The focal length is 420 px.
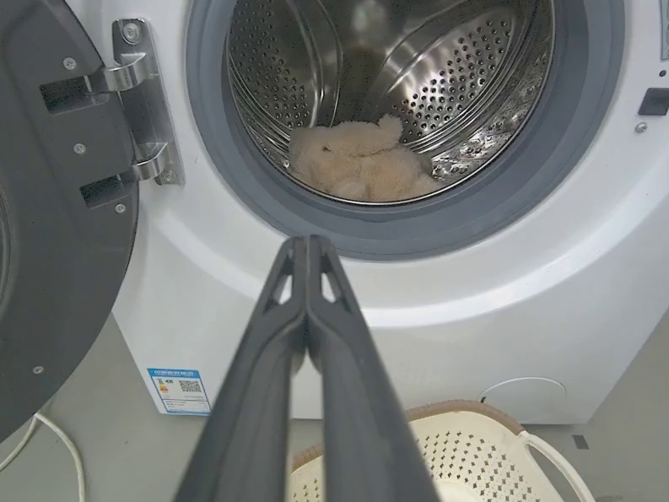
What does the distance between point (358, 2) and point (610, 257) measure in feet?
1.639

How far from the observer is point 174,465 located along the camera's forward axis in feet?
1.889

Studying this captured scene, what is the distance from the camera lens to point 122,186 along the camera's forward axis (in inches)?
12.49

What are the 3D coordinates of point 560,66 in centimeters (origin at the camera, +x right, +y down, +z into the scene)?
(18.8, -15.5, 33.8)

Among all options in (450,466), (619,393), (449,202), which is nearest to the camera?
(449,202)

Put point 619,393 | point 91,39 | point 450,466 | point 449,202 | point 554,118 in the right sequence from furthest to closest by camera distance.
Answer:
1. point 619,393
2. point 450,466
3. point 449,202
4. point 554,118
5. point 91,39

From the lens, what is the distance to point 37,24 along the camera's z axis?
22.5 centimetres

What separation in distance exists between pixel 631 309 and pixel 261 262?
0.391 meters

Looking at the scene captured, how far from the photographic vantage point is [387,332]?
468 millimetres

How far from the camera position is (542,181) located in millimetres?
369

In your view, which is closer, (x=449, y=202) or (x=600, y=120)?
(x=600, y=120)

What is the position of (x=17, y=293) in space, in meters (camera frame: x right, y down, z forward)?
(-0.232, 0.031, 0.290)

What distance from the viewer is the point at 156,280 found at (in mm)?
428

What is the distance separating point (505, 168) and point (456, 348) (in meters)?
0.210

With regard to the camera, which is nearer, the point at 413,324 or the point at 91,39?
the point at 91,39

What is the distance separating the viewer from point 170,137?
0.343m

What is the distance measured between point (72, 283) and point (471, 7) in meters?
0.658

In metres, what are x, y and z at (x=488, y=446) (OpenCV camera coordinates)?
(0.177, 0.226, 0.495)

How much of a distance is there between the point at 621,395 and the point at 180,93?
751 millimetres

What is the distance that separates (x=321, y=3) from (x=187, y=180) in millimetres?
409

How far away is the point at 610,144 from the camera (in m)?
0.346

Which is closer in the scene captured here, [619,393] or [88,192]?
[88,192]

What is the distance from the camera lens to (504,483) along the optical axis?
49.4 cm
